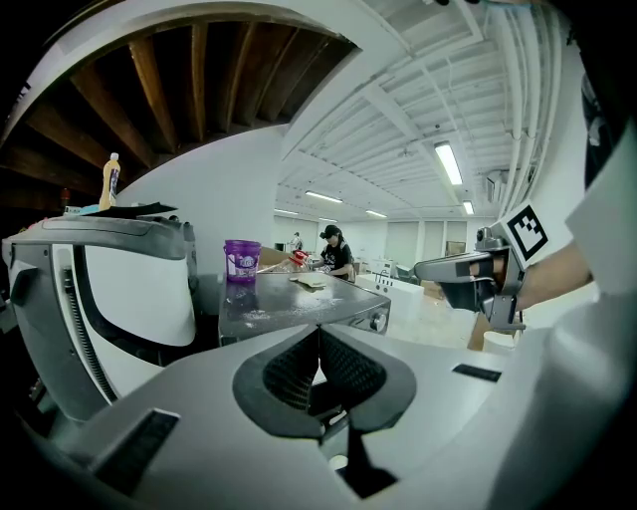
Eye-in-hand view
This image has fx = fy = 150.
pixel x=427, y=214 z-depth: 4.79 m
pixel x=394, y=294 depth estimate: 2.81 m
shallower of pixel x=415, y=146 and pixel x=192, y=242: pixel x=192, y=242
